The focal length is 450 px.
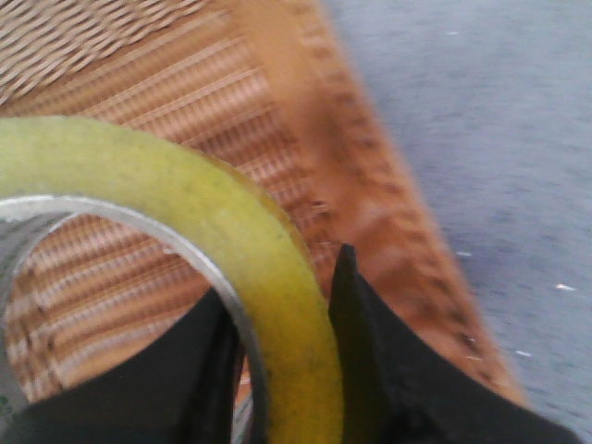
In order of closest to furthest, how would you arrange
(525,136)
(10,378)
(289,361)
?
1. (289,361)
2. (10,378)
3. (525,136)

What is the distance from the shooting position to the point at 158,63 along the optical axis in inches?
10.46

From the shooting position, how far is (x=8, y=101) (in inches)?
10.68

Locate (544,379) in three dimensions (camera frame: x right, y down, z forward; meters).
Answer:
(0.121, 0.087, 0.224)

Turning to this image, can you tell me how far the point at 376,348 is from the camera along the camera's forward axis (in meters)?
0.077

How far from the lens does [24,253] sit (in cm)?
13.2

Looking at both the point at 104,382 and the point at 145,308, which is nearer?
the point at 104,382

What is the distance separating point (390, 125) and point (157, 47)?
0.143m

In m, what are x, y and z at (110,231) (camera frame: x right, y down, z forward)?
(-0.105, 0.017, 0.256)

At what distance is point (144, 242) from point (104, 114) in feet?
0.263

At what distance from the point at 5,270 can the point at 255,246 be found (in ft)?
0.303

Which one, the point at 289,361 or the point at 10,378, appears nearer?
the point at 289,361

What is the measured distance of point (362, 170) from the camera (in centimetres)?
20.5

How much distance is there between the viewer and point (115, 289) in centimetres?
25.1

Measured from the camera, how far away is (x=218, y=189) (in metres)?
0.085

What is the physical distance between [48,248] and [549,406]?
277mm

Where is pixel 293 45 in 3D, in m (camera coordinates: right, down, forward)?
(-0.002, -0.078, 0.227)

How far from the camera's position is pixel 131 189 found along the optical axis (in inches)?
3.23

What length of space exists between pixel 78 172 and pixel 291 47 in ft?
0.556

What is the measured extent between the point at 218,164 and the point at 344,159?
0.445 feet

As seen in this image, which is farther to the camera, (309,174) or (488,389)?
(309,174)

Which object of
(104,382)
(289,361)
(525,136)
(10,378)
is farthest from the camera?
(525,136)

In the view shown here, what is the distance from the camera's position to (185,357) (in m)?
0.073
